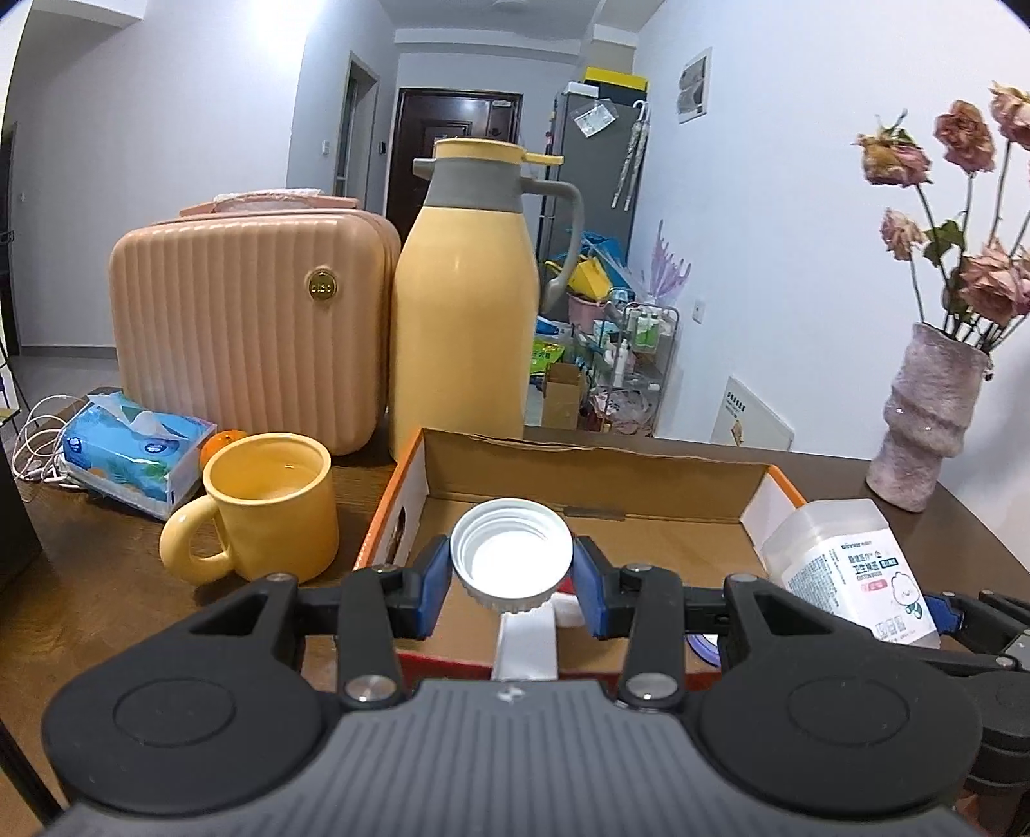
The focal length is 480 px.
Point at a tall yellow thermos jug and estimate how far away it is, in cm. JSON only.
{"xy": [464, 309], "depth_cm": 39.5}
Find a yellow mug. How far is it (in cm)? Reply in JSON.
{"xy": [270, 508], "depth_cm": 27.1}
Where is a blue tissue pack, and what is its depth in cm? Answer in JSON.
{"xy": [134, 451], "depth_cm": 30.9}
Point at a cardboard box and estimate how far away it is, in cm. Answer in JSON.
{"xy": [598, 469], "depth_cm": 41.0}
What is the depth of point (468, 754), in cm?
4.5
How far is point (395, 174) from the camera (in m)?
3.936
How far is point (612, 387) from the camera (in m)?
2.095
